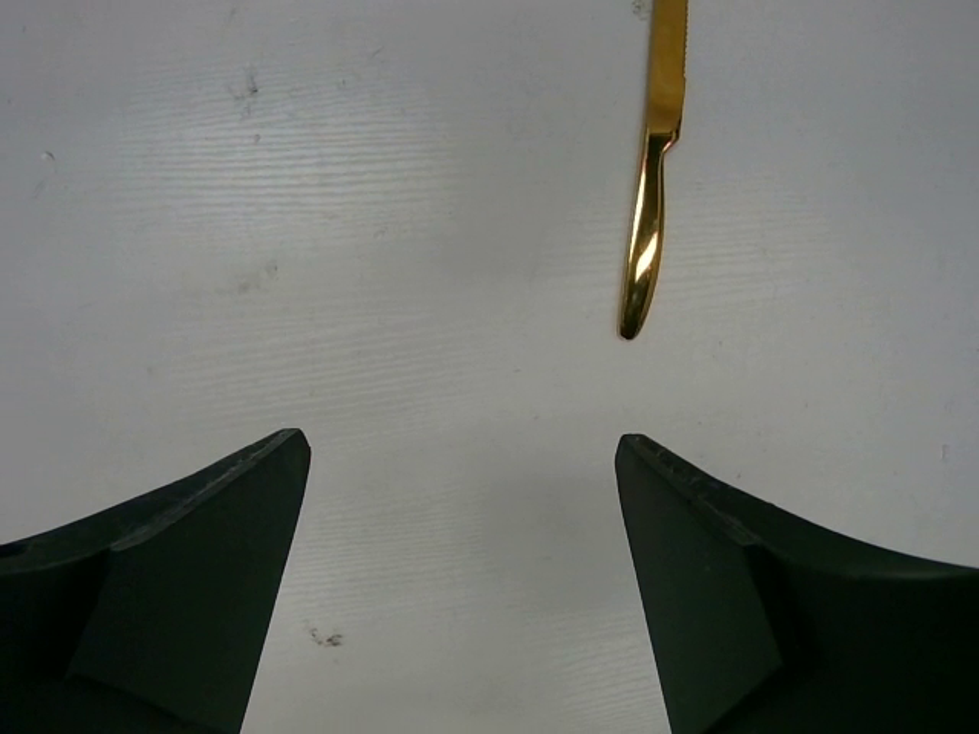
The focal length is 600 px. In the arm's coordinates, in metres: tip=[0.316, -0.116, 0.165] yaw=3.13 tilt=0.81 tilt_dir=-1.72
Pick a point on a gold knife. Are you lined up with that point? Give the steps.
Gold knife: pixel (667, 34)
Spot straight below the gripper: (428, 385)
Error right in the image ≈ 0.117 m
Error up in the image ≈ 0.173 m
Image right, in the arm's axes = (cos(yaw), sin(yaw)) = (cos(3.13), sin(3.13)) = (-1.000, 0.012)
Image up, in the arm's axes = (-sin(yaw), cos(yaw)) = (-0.012, -1.000)
Move = error right · image right + error up · image up = 0.117 · (-1.000, 0.012) + 0.173 · (-0.012, -1.000) = (-0.119, -0.172) m
Target = tip + move = (0.316, -0.116) + (-0.119, -0.172) = (0.197, -0.288) m
Distance to move = √((-0.119)² + (-0.172)²) = 0.209 m
Lined up (within 0.02 m)? 0.209 ≥ 0.02, so no
